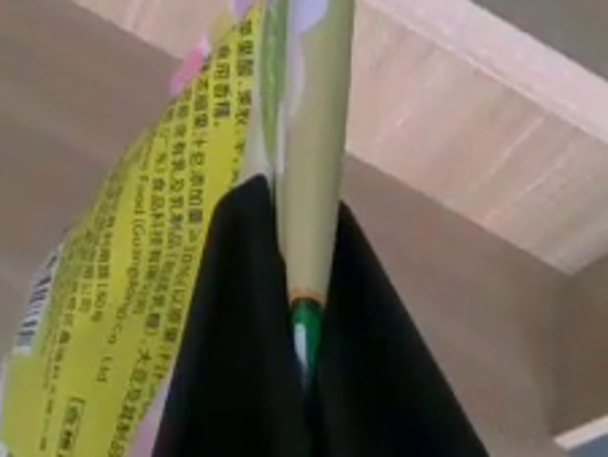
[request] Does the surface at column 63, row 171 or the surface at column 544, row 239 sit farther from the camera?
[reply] Out of the surface at column 63, row 171 and the surface at column 544, row 239, the one further from the camera is the surface at column 544, row 239.
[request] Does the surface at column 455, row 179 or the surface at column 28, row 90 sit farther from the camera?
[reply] Out of the surface at column 455, row 179 and the surface at column 28, row 90, the one further from the camera is the surface at column 455, row 179.
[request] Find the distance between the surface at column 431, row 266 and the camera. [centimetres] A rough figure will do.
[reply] The distance from the camera to the surface at column 431, row 266 comes out to 62 cm.
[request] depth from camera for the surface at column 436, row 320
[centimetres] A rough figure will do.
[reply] The surface at column 436, row 320 appears at a camera distance of 61 cm.
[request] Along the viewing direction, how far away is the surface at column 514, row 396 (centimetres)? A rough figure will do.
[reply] Measured from the camera, the surface at column 514, row 396 is 61 cm away.
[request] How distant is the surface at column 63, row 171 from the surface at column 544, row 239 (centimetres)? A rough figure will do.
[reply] Going straight from the surface at column 544, row 239 to the surface at column 63, row 171 covers 34 cm.
